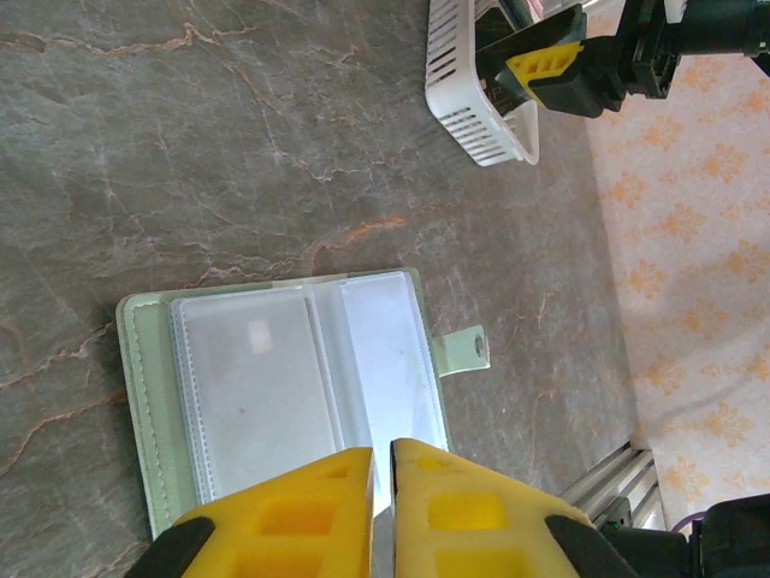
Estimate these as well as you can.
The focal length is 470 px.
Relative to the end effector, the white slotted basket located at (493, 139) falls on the right.
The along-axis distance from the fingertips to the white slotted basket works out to 26.4 cm.
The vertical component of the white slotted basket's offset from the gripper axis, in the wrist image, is 2.5 cm up.
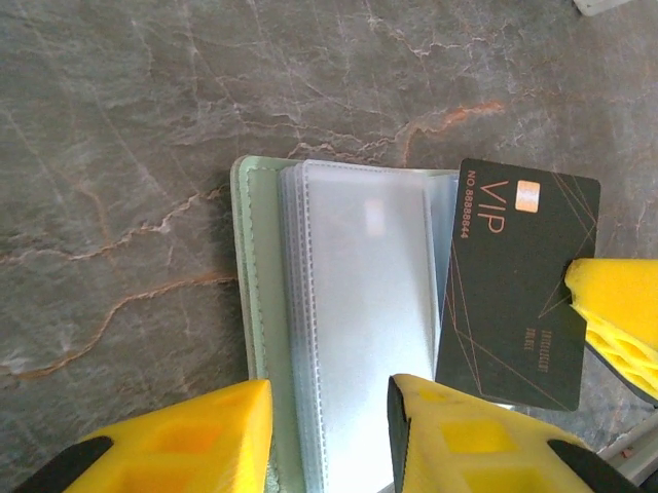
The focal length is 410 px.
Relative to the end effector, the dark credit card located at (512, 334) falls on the right.
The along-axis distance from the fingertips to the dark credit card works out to 4.6 cm.
